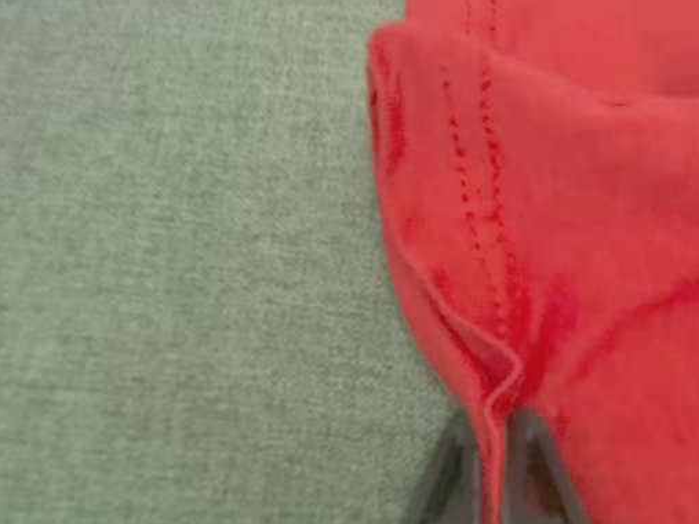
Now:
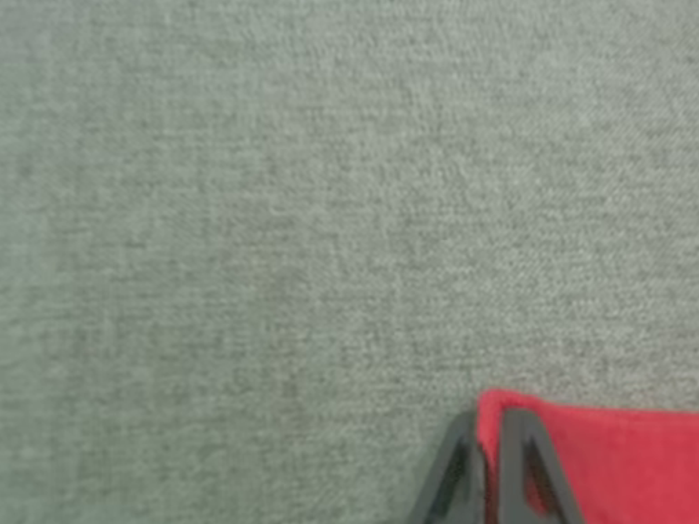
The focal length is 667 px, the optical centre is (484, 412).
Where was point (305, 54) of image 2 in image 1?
out of view
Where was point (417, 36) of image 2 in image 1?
out of view
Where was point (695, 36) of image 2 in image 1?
out of view
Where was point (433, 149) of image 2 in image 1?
out of view
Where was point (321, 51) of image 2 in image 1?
out of view
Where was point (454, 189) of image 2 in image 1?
out of view
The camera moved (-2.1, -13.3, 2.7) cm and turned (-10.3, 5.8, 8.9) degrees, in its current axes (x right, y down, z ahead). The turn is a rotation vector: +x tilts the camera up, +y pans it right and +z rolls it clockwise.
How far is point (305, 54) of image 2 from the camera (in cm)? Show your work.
Same point in image 1: out of view, so can't triangulate
Depth ≈ 11.3 cm
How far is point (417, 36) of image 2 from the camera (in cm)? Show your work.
Same point in image 1: out of view, so can't triangulate
Depth ≈ 11.9 cm
